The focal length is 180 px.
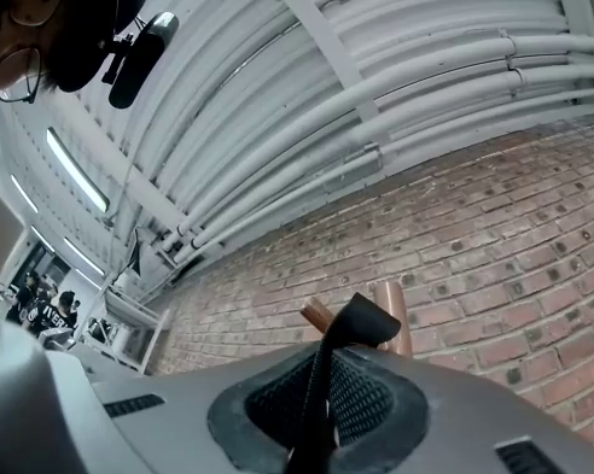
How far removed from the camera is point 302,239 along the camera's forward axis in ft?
3.104

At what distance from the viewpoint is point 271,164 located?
1.285 metres

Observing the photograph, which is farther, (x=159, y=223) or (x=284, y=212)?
(x=159, y=223)

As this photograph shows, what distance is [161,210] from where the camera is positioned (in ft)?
5.522

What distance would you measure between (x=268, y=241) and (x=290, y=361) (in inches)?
44.37

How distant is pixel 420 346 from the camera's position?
1.004 feet

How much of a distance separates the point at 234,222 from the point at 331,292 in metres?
0.893

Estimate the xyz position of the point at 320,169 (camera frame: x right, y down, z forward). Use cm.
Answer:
(11.5, -34.8, 90.1)

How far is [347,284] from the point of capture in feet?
1.867

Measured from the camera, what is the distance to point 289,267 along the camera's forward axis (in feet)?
2.775

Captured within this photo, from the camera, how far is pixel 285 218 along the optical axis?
124.7 cm

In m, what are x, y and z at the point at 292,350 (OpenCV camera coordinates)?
(-0.004, 0.063, 0.091)

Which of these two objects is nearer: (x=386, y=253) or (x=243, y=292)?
(x=386, y=253)

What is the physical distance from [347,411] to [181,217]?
215.0 cm

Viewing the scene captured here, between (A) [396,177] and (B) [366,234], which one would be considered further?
(A) [396,177]

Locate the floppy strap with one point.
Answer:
[367, 316]

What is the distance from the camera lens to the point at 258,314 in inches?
29.29

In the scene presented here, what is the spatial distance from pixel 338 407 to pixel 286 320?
0.590 metres
